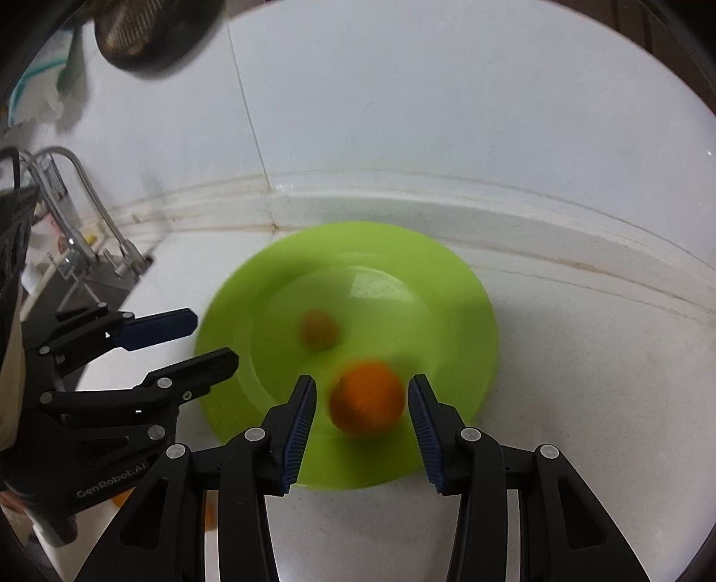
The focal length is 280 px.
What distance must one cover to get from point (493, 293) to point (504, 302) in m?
0.012

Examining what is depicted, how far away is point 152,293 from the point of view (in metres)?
0.261

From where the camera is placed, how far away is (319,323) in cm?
19.2

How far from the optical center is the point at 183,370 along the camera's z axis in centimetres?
10.5

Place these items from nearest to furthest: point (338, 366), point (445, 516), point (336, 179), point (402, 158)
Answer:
point (445, 516), point (338, 366), point (402, 158), point (336, 179)

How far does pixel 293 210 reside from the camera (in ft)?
0.903

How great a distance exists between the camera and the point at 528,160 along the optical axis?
17.9 centimetres

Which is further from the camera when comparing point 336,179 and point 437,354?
point 336,179

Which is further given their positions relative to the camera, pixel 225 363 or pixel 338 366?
pixel 338 366

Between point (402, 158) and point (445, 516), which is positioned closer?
point (445, 516)

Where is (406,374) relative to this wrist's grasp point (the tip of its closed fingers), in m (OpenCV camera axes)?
(0.027, 0.006, 0.042)

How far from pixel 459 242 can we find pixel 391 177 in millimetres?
90

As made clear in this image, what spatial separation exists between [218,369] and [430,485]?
0.133m

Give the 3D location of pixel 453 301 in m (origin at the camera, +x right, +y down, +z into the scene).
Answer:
(0.066, -0.005, 0.191)

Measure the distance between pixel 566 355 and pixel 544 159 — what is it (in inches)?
6.42

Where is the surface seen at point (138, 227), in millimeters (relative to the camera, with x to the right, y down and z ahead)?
(-400, -145, 359)

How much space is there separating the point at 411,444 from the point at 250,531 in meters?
0.110

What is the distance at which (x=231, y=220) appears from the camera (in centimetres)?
30.7

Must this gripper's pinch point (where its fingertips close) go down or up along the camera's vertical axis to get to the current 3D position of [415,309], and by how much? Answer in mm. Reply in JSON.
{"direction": "up", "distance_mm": 36}

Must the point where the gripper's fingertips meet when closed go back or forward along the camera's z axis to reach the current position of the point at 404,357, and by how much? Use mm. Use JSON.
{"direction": "forward", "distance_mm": 51}

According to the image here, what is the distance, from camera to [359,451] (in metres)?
0.138

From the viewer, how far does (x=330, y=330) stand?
7.58 inches

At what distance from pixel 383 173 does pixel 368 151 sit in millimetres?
25

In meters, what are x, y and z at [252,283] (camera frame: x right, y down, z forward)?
(-0.094, -0.022, 0.223)

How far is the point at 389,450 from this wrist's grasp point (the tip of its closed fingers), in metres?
0.043

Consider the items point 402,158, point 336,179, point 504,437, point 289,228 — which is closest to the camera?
point 504,437

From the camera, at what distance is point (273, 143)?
227mm
